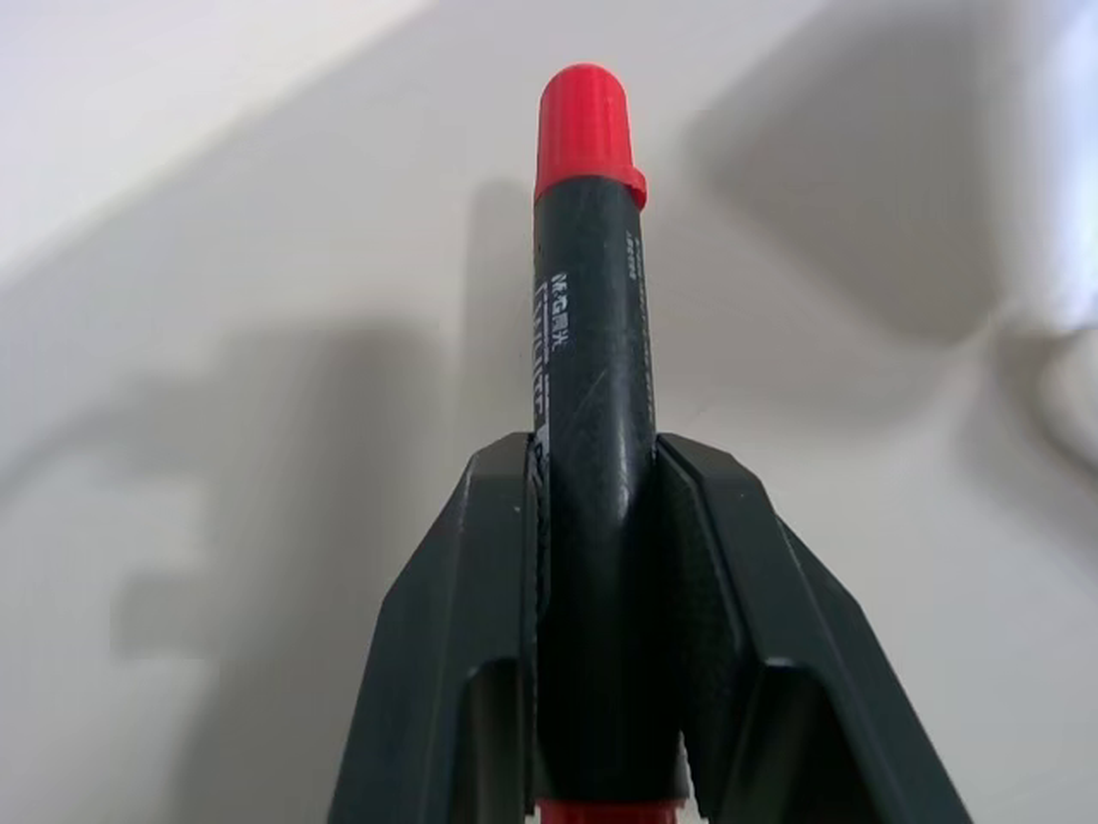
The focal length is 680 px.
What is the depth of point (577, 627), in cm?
7.7
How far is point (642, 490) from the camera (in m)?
0.09
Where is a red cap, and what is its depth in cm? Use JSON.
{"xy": [585, 115], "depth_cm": 11.7}
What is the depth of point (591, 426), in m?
0.09
